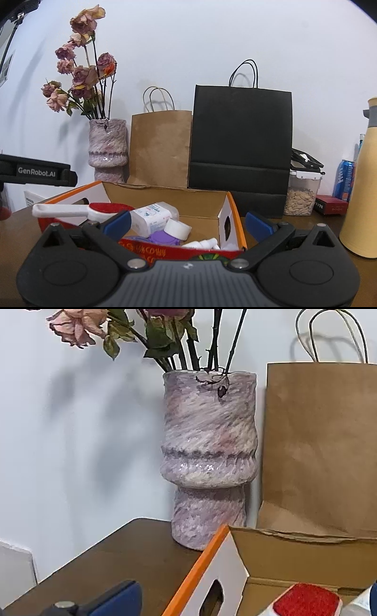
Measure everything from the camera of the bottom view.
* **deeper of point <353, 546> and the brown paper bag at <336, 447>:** the brown paper bag at <336, 447>
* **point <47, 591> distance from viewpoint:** 37.7 centimetres
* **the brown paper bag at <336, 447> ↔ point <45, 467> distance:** 58.2 centimetres
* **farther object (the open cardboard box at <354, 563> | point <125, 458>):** point <125, 458>
